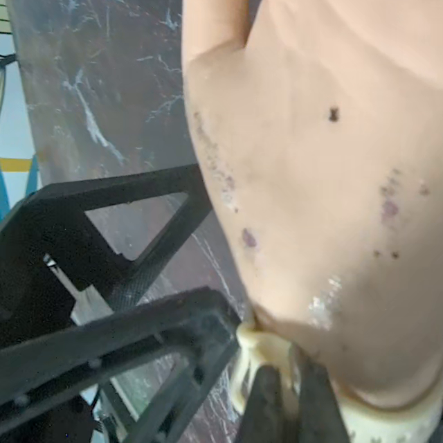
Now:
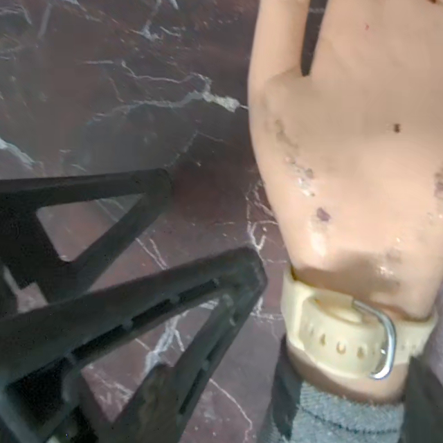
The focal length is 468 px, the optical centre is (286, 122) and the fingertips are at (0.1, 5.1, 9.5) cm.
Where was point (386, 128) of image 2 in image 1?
[320, 115]
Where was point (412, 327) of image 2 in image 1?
[375, 418]
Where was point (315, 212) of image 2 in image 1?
[241, 234]
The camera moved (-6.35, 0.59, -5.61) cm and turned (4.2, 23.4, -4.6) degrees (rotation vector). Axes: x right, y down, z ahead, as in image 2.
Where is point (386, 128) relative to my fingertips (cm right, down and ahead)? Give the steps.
Same point in image 1: (320, 115)
Lens distortion: small
Corrected for the turn = (320, 115) rotated by (-4.2, -23.4, 4.6) degrees = (122, 145)
Parallax in x = 122 - 386 = -264 px
Pixels from centre = 122 - 286 = -164 px
Depth = (focal length × move right - pixels from centre × move ahead) / parallax = (468 × (-6.35) - (-164) × (-5.61)) / (-264) = (-2971.8 - 920.04) / (-264) = -3891.84 / (-264) = 14.7 cm
Right of the camera = (x - centre x) × depth / focal length = (386 - 286) × 14.7 / 468 = 3.1 cm
Down from the camera = (y - centre y) × depth / focal length = (128 - 122) × 14.7 / 468 = 0.2 cm
Offset = (right, down, depth) - fingertips = (3.1, 0.2, 14.7) - (0.1, 5.1, 9.5) = (3.0, -4.9, 5.2) cm
If I closed now, would that point be between the fingertips? no
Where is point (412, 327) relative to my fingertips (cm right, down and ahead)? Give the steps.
Same point in image 1: (375, 418)
Lens distortion: small
Corrected for the turn = (375, 418) rotated by (-4.2, -23.4, 4.6) degrees = (153, 473)
Parallax in x = 153 - 412 = -259 px
Pixels from centre = 153 - 286 = -133 px
Depth = (focal length × move right - pixels from centre × move ahead) / parallax = (468 × (-6.35) - (-133) × (-5.61)) / (-259) = (-2971.8 - 746.13) / (-259) = -3717.93 / (-259) = 14.4 cm
Right of the camera ≈ 3.9 cm
Down from the camera ≈ 5.9 cm
Offset = (right, down, depth) - fingertips = (3.9, 5.9, 14.4) - (0.1, 5.1, 9.5) = (3.8, 0.8, 4.9) cm
If I closed now, would that point be between the fingertips? no
